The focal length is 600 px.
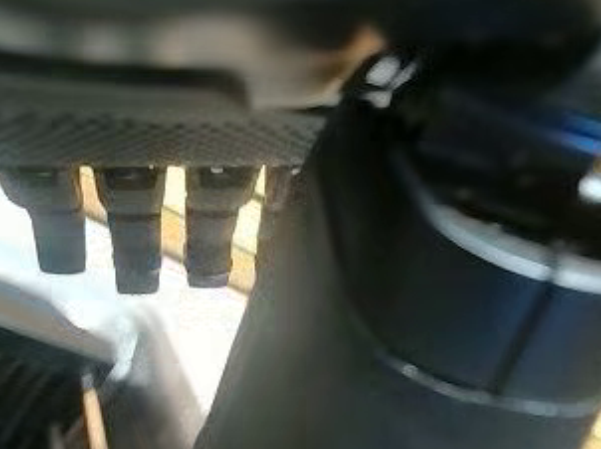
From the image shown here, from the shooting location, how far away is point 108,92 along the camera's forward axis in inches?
2.45

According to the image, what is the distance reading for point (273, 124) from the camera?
0.074 meters

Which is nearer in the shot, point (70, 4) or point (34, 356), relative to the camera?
point (70, 4)

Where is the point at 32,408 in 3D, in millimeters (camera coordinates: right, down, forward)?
(-136, 92, 281)

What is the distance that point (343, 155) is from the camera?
0.189ft

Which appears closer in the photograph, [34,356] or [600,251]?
[600,251]

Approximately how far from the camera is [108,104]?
0.065 meters

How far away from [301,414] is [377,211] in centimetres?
2.0

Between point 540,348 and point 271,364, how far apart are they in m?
0.023

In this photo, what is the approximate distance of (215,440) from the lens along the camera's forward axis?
2.51 inches

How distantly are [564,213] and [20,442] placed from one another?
0.994 ft

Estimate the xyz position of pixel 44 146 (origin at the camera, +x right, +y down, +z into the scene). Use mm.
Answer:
(-34, -11, 79)

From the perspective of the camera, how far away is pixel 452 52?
0.060m

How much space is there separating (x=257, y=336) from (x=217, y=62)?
1.05 inches

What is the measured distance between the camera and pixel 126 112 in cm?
6.9

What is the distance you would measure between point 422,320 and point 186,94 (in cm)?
3.3

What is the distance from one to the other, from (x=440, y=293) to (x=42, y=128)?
0.051 metres

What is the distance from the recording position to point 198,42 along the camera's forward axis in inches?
2.23

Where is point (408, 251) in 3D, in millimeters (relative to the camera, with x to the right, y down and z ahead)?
(8, 2, 51)

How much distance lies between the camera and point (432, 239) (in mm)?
50
